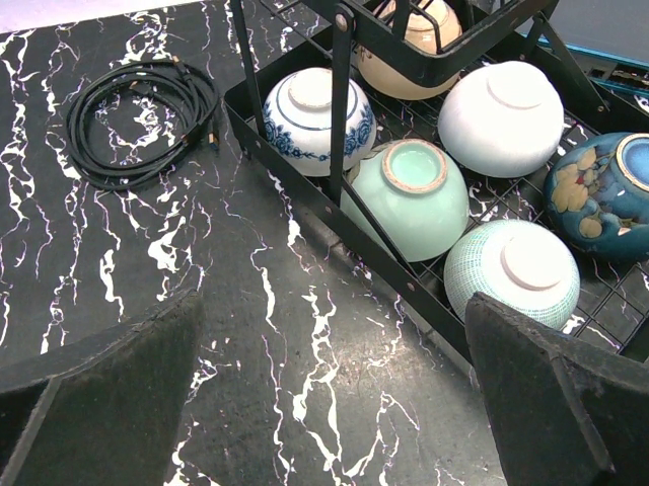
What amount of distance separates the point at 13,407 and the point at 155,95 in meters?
0.498

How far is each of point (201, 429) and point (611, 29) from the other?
0.590m

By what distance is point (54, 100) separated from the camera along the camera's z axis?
0.506 meters

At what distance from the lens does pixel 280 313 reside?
396 millimetres

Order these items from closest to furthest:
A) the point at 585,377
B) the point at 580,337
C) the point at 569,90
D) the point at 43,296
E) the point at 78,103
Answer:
1. the point at 585,377
2. the point at 580,337
3. the point at 43,296
4. the point at 569,90
5. the point at 78,103

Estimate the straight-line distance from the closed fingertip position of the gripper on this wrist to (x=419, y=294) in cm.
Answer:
20.5

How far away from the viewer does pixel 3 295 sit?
0.409m

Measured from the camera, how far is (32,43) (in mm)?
545

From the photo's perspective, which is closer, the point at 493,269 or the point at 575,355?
the point at 575,355

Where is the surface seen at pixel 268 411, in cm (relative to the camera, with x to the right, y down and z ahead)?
(-4.6, 13.9, 36.0)

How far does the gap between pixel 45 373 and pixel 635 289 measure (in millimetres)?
466

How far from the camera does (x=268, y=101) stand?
42.0 cm

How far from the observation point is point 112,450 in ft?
0.298

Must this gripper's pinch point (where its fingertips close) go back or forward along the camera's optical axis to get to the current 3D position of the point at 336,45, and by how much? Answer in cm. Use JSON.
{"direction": "forward", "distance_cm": 7.1}

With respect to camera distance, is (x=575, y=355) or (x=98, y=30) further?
(x=98, y=30)

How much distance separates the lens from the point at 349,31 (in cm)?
20.8

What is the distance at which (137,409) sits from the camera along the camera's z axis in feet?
0.335

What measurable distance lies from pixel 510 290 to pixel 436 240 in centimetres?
7.4

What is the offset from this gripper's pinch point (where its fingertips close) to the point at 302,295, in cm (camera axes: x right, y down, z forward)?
(-2.3, 2.9, 25.3)

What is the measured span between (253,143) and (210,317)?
0.167 m

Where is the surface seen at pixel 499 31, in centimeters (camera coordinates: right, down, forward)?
(8.3, -10.0, 20.3)

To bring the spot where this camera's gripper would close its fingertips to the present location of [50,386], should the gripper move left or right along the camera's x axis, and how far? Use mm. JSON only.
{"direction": "left", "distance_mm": 48}

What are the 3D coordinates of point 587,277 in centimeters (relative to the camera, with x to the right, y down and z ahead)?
(24.8, 3.3, 40.0)

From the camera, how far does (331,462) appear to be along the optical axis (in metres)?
0.343

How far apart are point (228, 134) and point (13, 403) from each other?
0.444 m

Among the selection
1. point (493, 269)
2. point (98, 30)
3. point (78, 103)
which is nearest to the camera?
point (493, 269)

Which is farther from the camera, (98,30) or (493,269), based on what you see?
(98,30)
